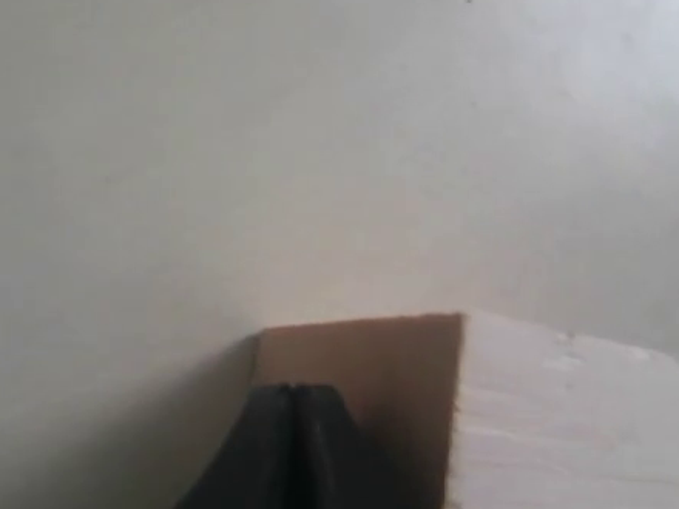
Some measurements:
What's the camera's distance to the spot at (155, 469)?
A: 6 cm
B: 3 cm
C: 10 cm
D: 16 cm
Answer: D
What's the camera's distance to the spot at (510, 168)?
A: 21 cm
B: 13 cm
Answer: A
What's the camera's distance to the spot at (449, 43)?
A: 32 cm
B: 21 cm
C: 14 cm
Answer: B
